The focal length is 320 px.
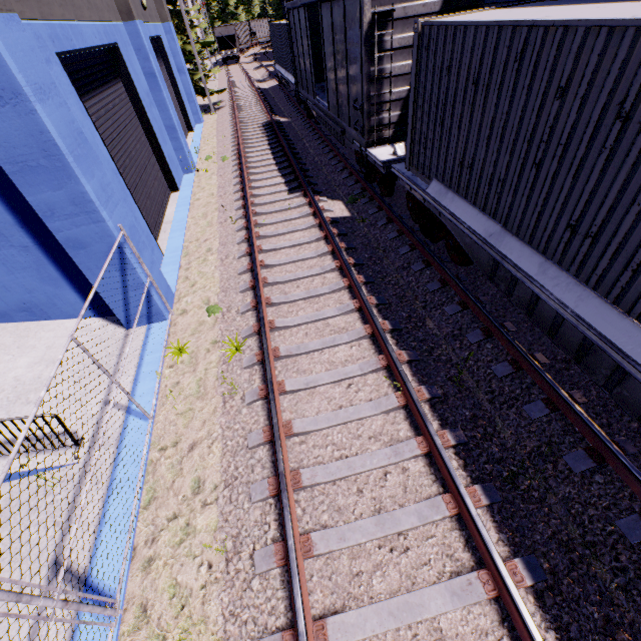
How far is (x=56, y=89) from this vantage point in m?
4.93

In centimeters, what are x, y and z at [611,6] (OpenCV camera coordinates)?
(352, -380, 388)

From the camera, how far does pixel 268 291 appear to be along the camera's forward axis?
743cm

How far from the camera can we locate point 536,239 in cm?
452

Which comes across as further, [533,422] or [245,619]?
[533,422]

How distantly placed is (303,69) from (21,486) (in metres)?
17.4

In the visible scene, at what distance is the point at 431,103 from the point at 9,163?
7140mm

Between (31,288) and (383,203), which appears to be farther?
(383,203)

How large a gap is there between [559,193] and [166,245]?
9587 millimetres

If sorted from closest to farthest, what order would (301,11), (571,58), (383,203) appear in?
(571,58), (383,203), (301,11)

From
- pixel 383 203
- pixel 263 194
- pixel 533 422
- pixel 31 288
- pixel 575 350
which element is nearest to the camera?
pixel 575 350

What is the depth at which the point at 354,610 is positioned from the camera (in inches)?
131

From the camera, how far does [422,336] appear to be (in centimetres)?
600

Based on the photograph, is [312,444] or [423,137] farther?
[423,137]

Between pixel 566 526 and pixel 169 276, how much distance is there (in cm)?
906

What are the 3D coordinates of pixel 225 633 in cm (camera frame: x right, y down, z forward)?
(-101, 334, 342)

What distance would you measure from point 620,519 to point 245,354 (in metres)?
5.69

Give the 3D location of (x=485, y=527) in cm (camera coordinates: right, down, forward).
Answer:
(181, 227, 353)

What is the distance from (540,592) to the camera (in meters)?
3.30

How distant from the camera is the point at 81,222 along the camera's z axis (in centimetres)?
549

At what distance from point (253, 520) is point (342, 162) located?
12609 mm

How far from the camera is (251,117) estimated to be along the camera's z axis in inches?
815

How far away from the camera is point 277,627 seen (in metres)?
3.35
